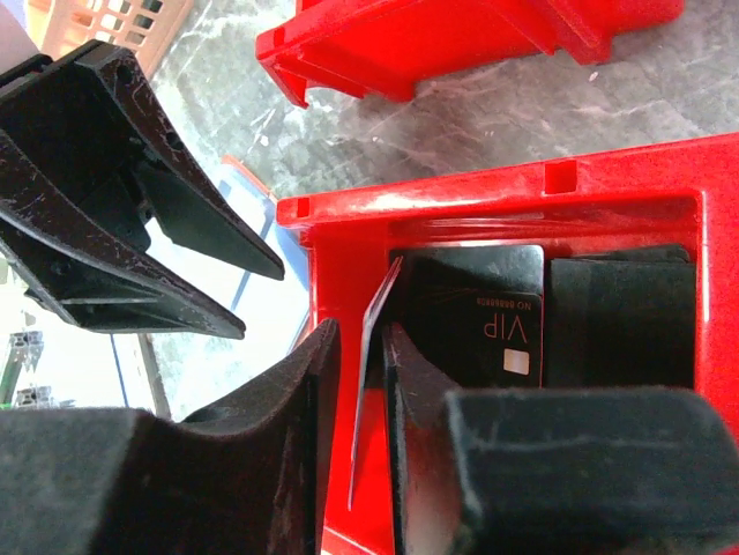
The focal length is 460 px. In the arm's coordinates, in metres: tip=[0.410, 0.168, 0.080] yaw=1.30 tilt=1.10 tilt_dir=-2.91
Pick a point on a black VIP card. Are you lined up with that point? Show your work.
Black VIP card: pixel (470, 315)
Where the gripper would land, going straight down: (464, 316)
Offset right in the picture ≈ 0.003 m
Offset up in the picture ≈ 0.001 m
Picture right, in the arm's axes = (cos(yaw), sin(yaw)) = (cos(1.30), sin(1.30)) = (0.267, 0.964)
Picture up, in the arm's axes = (-sin(yaw), cos(yaw)) = (-0.964, 0.267)
Move = offset right × picture right + offset up × picture up = 0.003 × (0.267, 0.964) + 0.001 × (-0.964, 0.267) = (0.000, 0.003) m
Goal = tip + move = (0.410, 0.168) + (0.000, 0.003) = (0.410, 0.171) m
Distance to move = √(0.000² + 0.003²) = 0.003 m
Lined up (within 0.02 m)? 0.003 < 0.02, so yes
